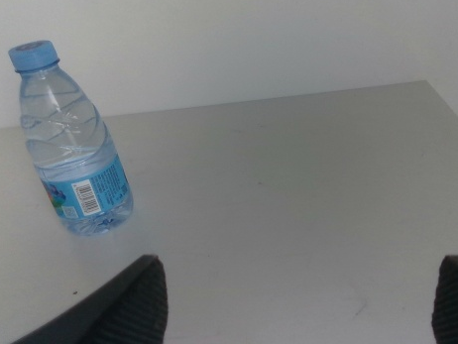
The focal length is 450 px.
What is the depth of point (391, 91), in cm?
60.3
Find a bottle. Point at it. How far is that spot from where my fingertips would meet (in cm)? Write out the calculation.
Where the fingertips would meet: pixel (303, 284), depth: about 11.9 cm
Bottle: pixel (70, 142), depth: about 35.6 cm
Forward = object depth - fingertip depth = 35.6 - 11.9 = 23.7 cm
Right of the fingertips: about -17.1 cm
Down from the fingertips: about -5.0 cm
Straight-line distance = sqrt(forward^2 + right^2 + down^2) = sqrt(23.7^2 + (-17.1)^2 + (-5.0)^2) = 29.6 cm
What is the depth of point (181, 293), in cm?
33.0
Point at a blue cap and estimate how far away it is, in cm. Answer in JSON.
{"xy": [33, 56], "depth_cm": 33.1}
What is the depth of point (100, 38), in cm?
57.4
